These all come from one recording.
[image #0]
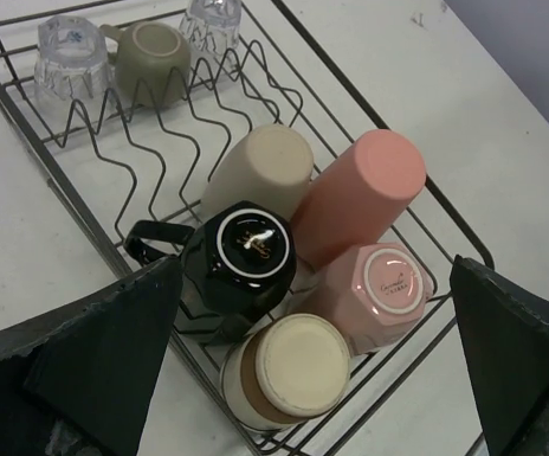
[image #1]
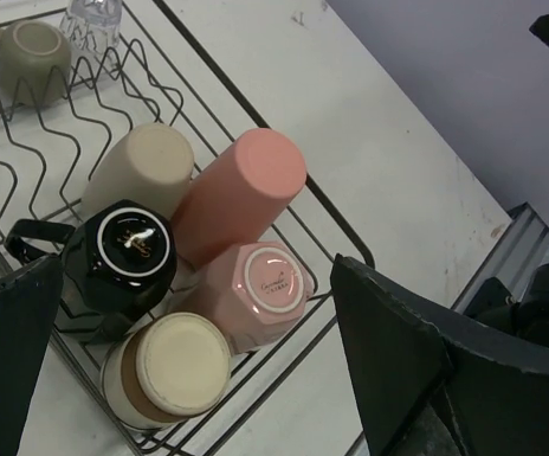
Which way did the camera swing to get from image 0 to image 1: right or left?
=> right
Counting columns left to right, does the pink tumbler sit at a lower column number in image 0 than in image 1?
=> no
